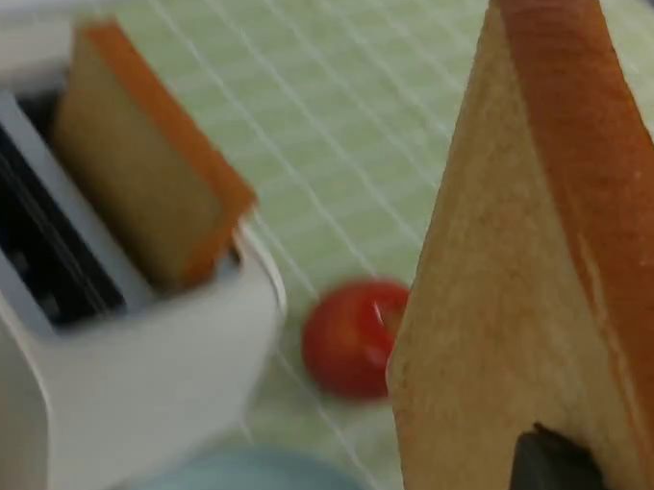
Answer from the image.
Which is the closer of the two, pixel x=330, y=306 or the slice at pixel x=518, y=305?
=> the slice at pixel x=518, y=305
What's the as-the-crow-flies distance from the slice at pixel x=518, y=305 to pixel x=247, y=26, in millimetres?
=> 600 millimetres
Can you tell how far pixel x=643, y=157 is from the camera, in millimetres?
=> 117 millimetres
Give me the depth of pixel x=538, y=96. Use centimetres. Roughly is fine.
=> 12 centimetres
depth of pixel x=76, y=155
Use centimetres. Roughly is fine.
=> 38 centimetres
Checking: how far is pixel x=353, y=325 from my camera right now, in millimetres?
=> 472 millimetres
